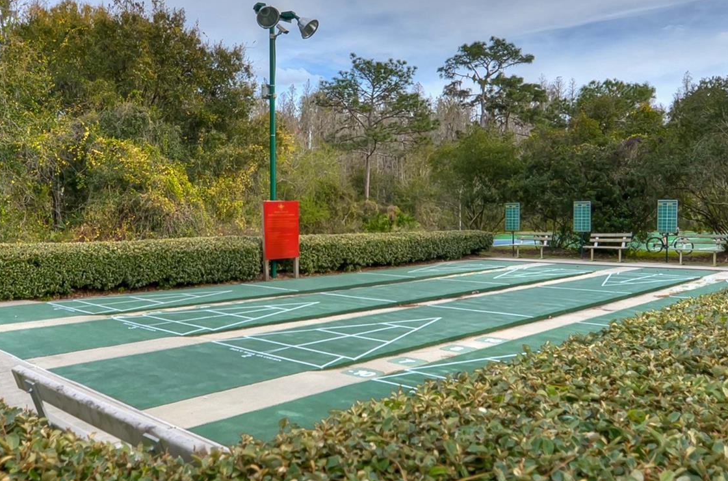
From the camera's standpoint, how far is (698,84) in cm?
1955

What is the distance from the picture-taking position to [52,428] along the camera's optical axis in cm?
269

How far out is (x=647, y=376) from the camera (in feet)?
10.2

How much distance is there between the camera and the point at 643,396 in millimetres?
2753

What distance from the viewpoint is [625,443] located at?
2.20m

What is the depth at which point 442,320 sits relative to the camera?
29.3ft

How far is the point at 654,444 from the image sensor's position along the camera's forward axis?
2205 millimetres

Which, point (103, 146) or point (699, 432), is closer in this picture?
point (699, 432)

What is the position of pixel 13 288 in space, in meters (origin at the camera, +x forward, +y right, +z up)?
(10.31, -6.29, -0.86)

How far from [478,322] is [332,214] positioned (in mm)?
16502

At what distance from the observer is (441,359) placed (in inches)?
265

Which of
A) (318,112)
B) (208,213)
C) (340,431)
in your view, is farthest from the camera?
(318,112)

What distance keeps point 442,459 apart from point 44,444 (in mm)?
1465

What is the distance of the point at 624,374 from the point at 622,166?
18996 millimetres

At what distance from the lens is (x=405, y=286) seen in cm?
1279

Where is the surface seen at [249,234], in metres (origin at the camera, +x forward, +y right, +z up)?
(16.23, -3.19, 0.18)

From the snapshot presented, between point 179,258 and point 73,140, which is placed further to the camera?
point 73,140

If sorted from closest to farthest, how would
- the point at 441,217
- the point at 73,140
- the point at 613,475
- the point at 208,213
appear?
the point at 613,475
the point at 73,140
the point at 208,213
the point at 441,217

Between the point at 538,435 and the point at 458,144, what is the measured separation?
77.4 feet

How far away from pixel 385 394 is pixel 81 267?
8.01 meters

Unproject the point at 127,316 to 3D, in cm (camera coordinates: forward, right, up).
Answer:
(904, -368, -117)

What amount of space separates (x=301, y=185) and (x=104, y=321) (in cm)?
1501
